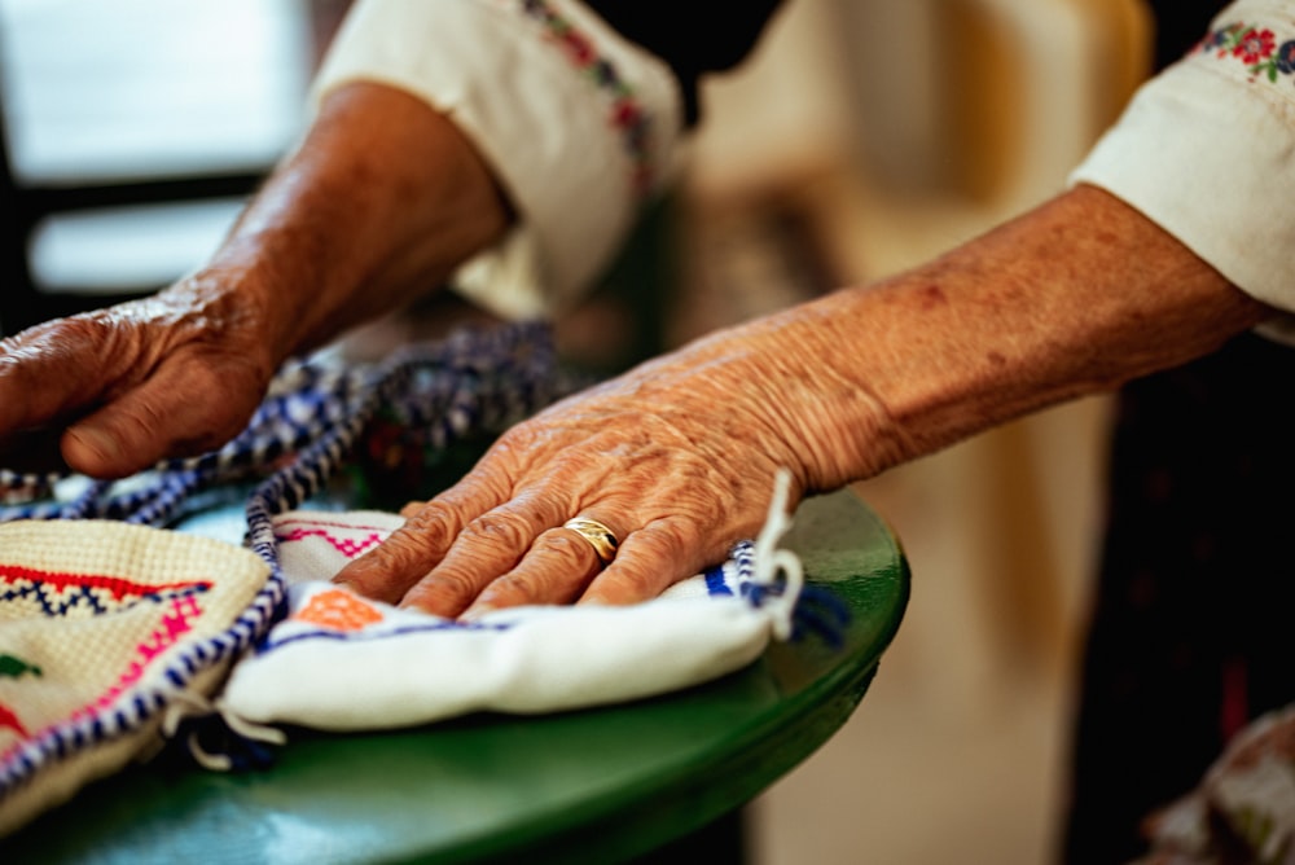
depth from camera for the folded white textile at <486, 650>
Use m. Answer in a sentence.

From the viewpoint of this photo, the folded white textile at <486, 650> is 0.659 m away.

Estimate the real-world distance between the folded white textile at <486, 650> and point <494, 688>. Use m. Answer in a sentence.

The distance from the folded white textile at <486, 650> to point <494, 688> is 0.014 m.

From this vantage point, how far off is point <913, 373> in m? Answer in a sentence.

The z-distance from the camera to point <913, 373> is 0.861 m.

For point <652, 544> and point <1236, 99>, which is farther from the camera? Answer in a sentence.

Between point <652, 544> and point <1236, 99>, the object deeper in the scene is point <1236, 99>.

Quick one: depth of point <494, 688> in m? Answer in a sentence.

In this image, the depth of point <494, 688> is roughly 0.653 m.

